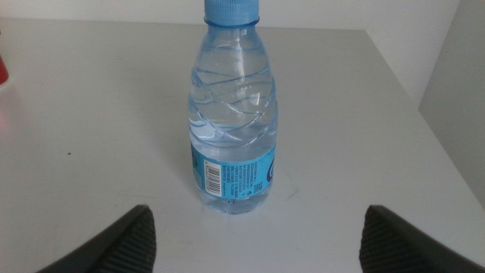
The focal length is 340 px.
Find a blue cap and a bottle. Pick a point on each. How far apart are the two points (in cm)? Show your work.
Blue cap: at (228, 12), depth: about 19.1 cm
Bottle: at (233, 105), depth: about 21.8 cm
Offset in the image plane: about 4.9 cm
Depth offset = 21.8 - 19.1 = 2.7 cm
Total distance = sqrt(offset in the image plane^2 + depth offset^2) = sqrt(4.9^2 + 2.7^2) = 5.6 cm
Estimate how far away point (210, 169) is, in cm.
25.0
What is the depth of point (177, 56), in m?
0.504
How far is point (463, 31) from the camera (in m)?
0.569
